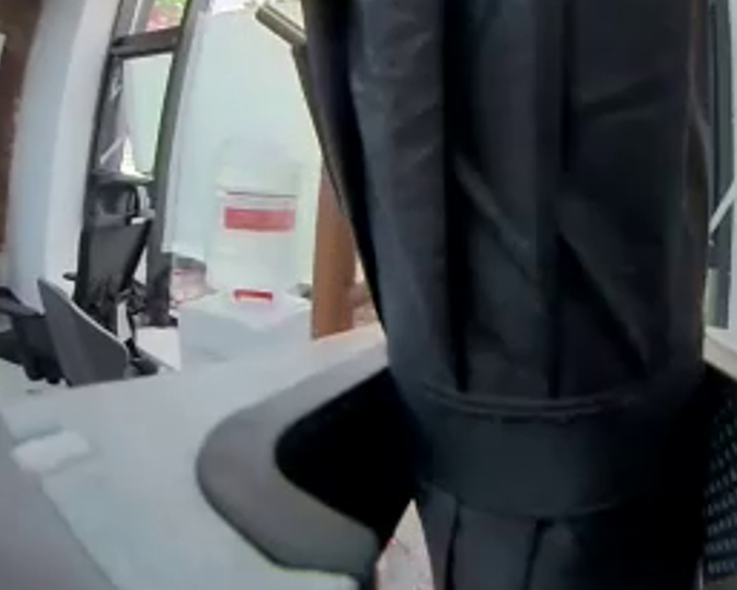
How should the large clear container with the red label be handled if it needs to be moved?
Keep it upright and support it firmly with both hands, as it may be heavy if it's full.
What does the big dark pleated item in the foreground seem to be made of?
It seems to be made of thin black fabric.
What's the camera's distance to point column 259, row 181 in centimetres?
roughly 121 centimetres
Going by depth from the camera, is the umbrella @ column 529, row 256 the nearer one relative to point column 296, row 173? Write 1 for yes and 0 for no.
1
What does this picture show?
A large, dark, pleated item with a band around it fills the foreground, with a pale surface, a clear container with a red label, chairs and windows behind it.
